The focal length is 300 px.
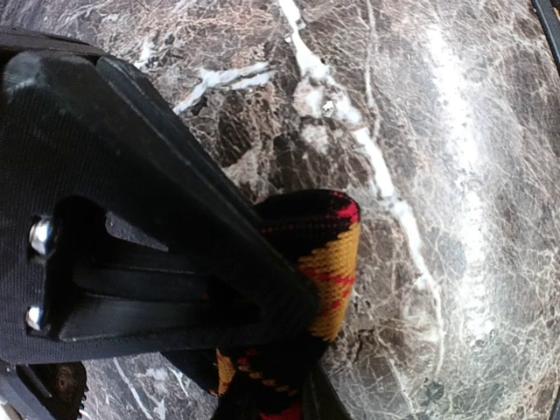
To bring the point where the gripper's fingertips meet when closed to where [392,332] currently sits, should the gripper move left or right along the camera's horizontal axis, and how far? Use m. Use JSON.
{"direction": "right", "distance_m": 0.040}

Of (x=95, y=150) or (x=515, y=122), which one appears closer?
(x=95, y=150)

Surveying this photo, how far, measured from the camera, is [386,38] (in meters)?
0.087

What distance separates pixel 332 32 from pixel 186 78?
62 mm

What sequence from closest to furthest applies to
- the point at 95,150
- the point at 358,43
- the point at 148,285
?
the point at 95,150 < the point at 148,285 < the point at 358,43

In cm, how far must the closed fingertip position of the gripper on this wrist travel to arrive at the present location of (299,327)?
3.3

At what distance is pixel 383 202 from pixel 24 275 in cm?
9.7

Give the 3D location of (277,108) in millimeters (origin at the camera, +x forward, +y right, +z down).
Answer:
(103, 2, -36)

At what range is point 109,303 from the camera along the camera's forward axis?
0.061 m

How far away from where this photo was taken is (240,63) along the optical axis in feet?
0.349

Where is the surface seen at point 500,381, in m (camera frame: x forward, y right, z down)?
(0.081, 0.090, 0.067)

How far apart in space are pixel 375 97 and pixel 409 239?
4.8 centimetres

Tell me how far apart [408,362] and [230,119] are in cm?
11.3

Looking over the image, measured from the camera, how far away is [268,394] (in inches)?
2.95

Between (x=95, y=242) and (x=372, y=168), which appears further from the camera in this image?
(x=372, y=168)

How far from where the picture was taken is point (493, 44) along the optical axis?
0.243 feet

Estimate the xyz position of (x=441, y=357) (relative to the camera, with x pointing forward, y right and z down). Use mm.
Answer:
(89, 62, 54)

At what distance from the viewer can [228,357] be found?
7.6cm

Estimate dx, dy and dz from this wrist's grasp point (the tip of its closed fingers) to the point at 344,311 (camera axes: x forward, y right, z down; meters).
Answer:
(-0.015, 0.017, -0.027)

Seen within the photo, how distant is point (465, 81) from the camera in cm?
8.0

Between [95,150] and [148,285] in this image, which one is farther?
[148,285]

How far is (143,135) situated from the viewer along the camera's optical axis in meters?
0.043

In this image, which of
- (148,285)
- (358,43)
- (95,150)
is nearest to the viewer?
(95,150)

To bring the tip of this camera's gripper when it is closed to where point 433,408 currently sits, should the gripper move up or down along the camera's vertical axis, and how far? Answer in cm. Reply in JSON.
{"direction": "down", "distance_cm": 2.5}

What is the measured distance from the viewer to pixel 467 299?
85 mm

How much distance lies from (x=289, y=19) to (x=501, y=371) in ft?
0.520

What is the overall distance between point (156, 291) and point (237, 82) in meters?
0.081
